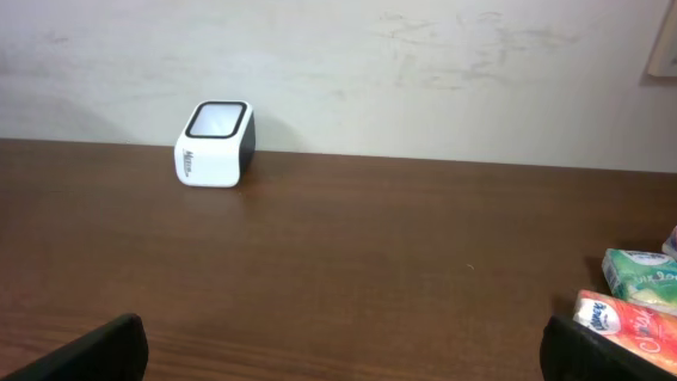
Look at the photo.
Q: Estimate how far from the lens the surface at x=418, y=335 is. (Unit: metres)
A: 0.310
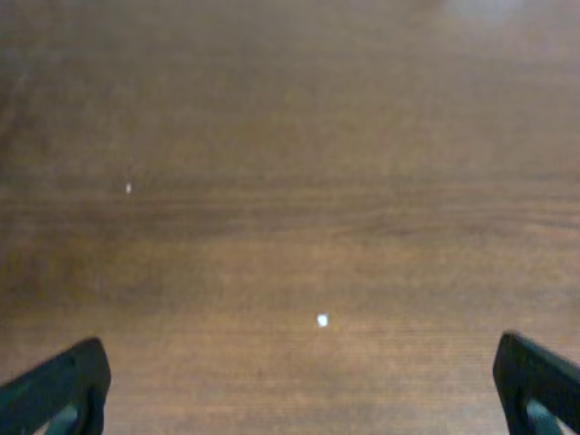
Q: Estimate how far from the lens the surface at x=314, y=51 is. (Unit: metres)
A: 0.313
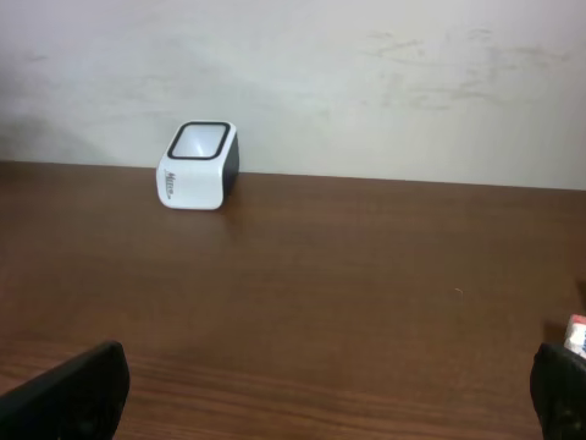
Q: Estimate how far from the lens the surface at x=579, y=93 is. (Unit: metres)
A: 0.504
